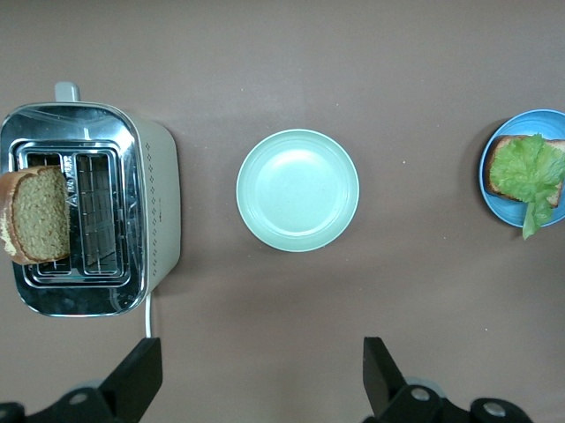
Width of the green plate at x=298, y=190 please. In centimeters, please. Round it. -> 20 cm wide.
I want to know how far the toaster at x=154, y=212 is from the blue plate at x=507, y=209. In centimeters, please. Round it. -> Straight line: 57 cm.
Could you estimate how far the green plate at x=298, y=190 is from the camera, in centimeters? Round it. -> It's about 57 cm away.
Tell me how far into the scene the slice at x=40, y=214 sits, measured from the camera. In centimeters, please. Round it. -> 37 cm or so.
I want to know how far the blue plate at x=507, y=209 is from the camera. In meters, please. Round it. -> It's roughly 0.59 m from the lens.
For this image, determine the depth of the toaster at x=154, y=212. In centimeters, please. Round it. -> 42 cm from the camera.
